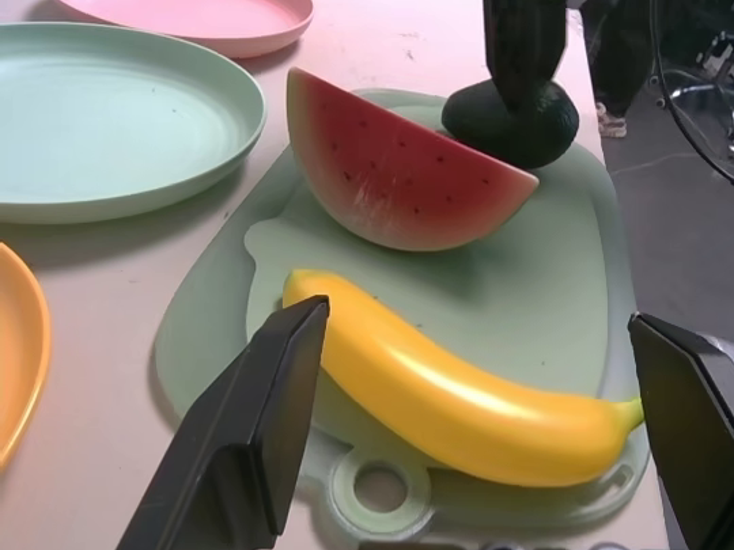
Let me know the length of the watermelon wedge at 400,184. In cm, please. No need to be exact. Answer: 12
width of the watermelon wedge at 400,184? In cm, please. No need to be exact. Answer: 6
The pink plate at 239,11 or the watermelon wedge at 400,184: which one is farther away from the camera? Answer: pink plate
